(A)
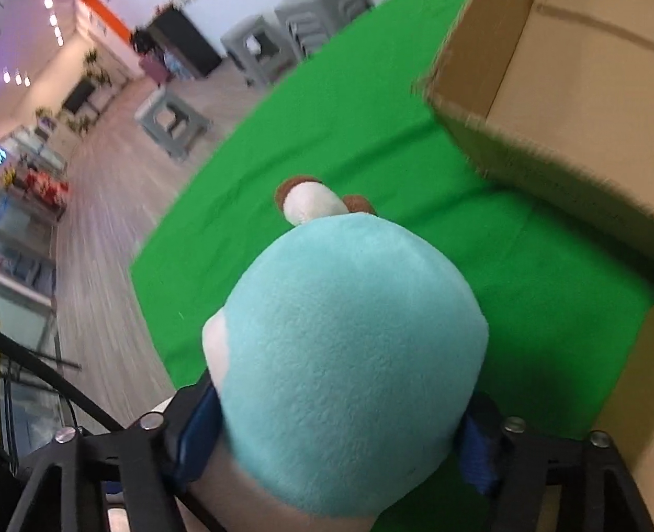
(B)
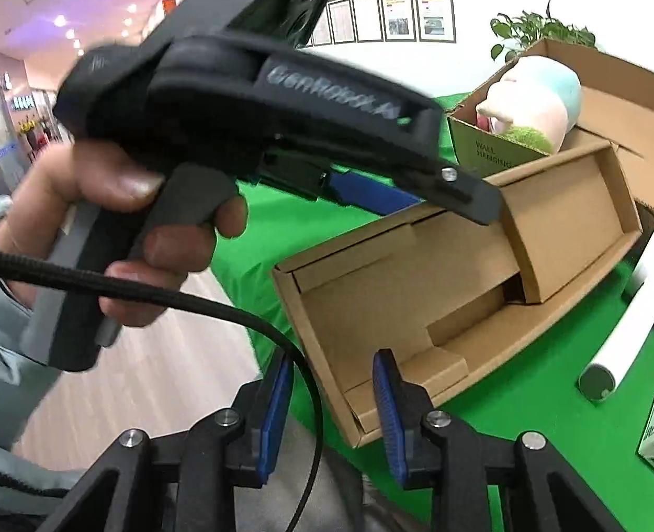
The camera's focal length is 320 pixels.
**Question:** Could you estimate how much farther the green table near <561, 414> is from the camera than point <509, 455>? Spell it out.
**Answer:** Seven centimetres.

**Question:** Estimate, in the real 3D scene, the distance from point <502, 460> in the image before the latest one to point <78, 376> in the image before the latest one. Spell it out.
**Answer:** Two hundred thirty-four centimetres.

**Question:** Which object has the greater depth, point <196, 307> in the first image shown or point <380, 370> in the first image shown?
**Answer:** Point <196, 307> in the first image shown.

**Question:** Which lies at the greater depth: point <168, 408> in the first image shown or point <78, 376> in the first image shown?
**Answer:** Point <78, 376> in the first image shown.

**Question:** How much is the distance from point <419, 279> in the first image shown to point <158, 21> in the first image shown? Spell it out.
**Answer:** Three hundred two centimetres.

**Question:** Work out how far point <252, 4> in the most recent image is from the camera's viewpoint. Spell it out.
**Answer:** Seven centimetres.

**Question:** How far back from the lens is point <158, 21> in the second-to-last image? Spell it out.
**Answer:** One hundred eighty-one centimetres.

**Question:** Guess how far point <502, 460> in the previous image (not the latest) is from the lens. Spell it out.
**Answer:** Six centimetres.

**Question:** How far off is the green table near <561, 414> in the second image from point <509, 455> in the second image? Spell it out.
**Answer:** Twelve centimetres.

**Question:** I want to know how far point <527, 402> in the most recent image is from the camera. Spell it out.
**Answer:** Fifteen centimetres.

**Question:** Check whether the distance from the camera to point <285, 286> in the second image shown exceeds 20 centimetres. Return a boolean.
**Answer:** False

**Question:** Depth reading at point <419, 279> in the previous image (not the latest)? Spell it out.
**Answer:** Eight centimetres.

